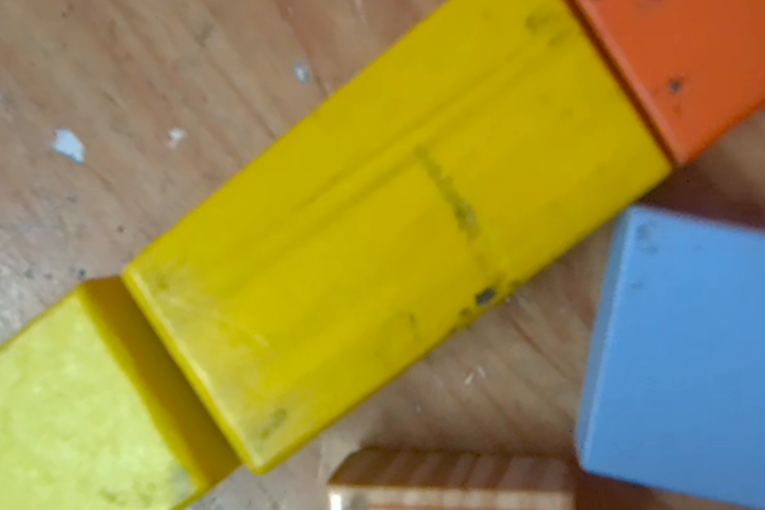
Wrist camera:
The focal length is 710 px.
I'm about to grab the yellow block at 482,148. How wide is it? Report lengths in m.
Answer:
Approximately 0.029 m.
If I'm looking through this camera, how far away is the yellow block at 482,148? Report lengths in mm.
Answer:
I'd say 80 mm.
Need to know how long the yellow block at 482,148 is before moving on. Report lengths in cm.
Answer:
Around 5.9 cm long.
